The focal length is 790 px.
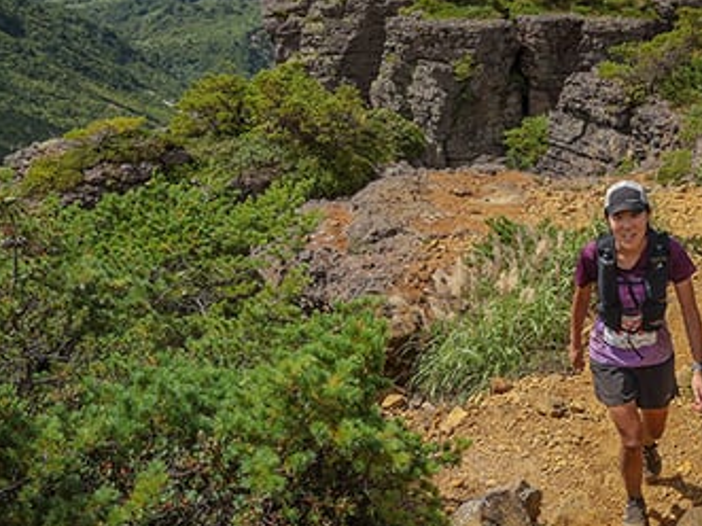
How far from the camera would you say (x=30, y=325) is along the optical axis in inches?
232

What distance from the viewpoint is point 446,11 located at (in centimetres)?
2767

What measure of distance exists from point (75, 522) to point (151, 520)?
396mm

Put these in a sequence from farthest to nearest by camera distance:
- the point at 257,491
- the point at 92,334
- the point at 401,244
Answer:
the point at 401,244, the point at 92,334, the point at 257,491

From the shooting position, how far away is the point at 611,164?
1999cm

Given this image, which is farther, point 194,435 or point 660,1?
point 660,1

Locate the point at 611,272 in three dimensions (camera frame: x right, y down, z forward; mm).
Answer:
(1507, 54, 4466)

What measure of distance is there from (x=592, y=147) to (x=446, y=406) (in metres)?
15.5

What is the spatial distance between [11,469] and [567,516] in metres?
3.40

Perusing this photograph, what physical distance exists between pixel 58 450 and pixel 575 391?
472cm

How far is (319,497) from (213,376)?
107 centimetres

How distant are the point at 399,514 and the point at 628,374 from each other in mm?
1733

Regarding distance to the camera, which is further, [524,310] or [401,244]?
[401,244]

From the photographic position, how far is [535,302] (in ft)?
26.6

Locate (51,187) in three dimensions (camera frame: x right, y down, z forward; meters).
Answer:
(-5.24, -1.34, 14.34)

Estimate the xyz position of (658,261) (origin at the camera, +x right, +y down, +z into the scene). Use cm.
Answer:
(176, -1, 442)

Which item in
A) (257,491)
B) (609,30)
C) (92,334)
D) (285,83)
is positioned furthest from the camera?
(609,30)

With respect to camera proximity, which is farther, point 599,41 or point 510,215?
point 599,41

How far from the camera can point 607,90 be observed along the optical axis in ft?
69.2

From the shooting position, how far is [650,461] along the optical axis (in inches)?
214

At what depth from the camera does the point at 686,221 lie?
10123 mm

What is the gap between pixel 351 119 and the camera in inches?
729

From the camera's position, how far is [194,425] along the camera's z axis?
12.9 feet
